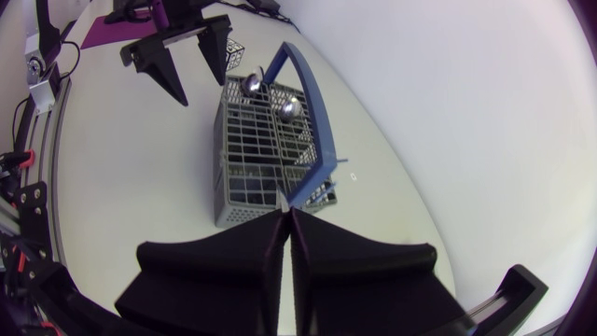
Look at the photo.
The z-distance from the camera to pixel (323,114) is 8 inches.
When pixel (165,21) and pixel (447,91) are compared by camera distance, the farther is pixel (447,91).
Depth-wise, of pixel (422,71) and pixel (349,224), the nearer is pixel (349,224).
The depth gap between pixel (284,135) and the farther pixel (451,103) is 7 inches.
